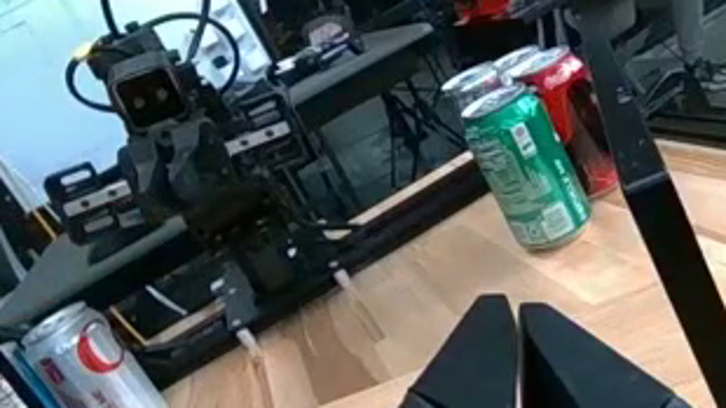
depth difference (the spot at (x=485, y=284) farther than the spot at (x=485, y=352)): 51.2 centimetres
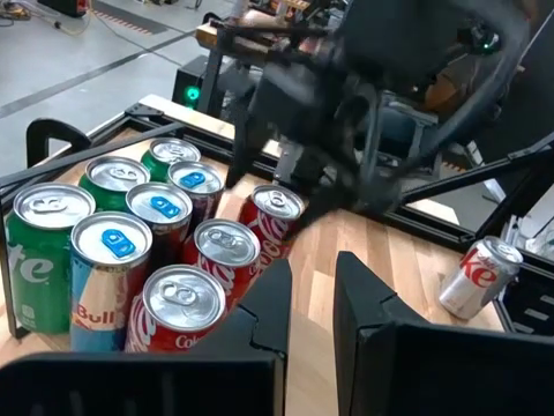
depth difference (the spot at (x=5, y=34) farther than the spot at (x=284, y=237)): 267.2 centimetres
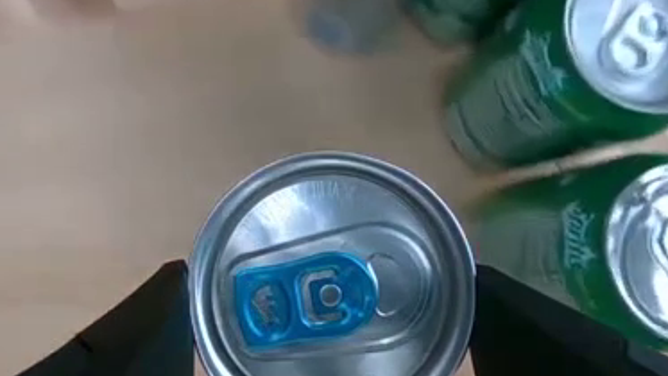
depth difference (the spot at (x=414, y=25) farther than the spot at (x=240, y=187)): 19.7 centimetres
